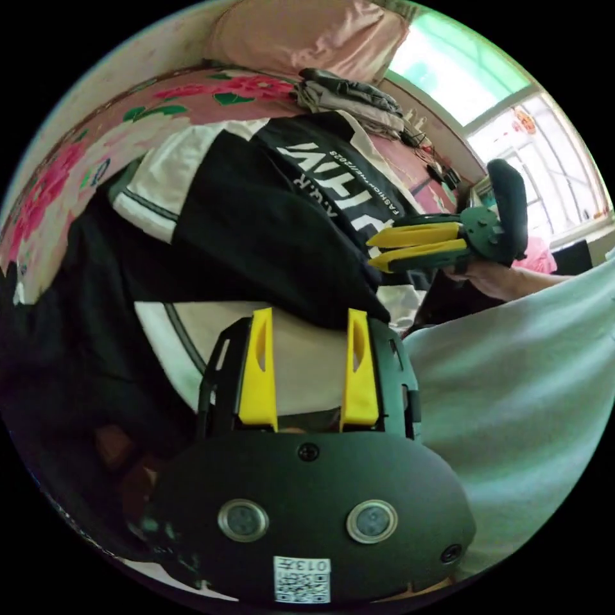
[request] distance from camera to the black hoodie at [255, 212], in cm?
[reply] 18.1
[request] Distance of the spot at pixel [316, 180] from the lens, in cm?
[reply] 28.3
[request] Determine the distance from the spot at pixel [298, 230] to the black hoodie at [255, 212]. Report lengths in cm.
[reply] 5.3
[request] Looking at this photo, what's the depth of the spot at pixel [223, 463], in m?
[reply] 0.040
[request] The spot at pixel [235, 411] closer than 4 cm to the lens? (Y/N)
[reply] N
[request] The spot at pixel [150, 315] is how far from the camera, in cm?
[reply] 14.4
